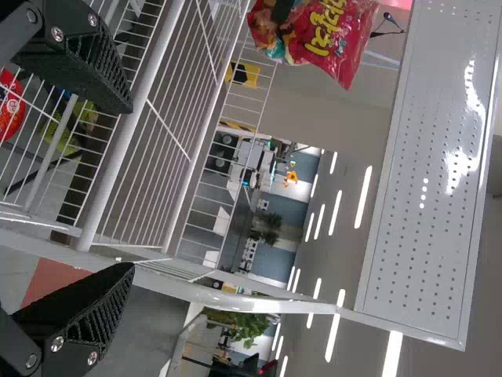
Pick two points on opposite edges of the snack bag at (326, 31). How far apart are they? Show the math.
Physical size ≈ 12.3 cm
Edges: (296, 20), (364, 46)
Size in the image = √((364 - 296)² + (46 - 20)²) = 73 px
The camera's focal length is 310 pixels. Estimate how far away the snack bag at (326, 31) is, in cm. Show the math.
Distance from the camera = focal length · physical size / size in the image = 310 · 12.3 / 73 = 52.2 cm
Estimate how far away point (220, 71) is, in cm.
61.8
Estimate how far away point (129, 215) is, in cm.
39.8
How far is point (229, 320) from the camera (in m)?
7.972
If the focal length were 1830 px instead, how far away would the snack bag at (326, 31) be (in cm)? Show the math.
Distance from the camera = focal length · physical size / size in the image = 1830 · 12.3 / 73 = 308.3 cm
